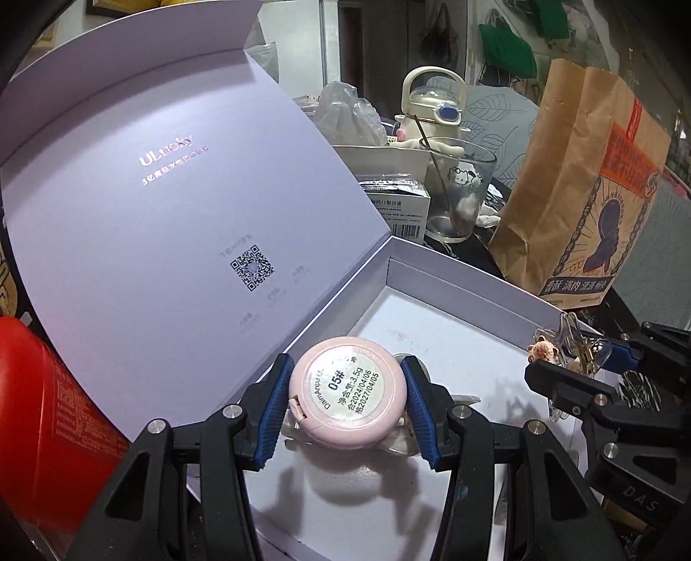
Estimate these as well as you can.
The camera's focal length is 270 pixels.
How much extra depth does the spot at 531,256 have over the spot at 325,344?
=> Around 8.5cm deeper.
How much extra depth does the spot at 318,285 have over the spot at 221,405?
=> Around 4.5cm deeper.
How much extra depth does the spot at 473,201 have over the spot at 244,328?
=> Around 12.8cm deeper.
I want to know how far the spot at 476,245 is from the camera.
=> 29.1cm from the camera.
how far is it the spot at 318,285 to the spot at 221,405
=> It's about 8.8cm.
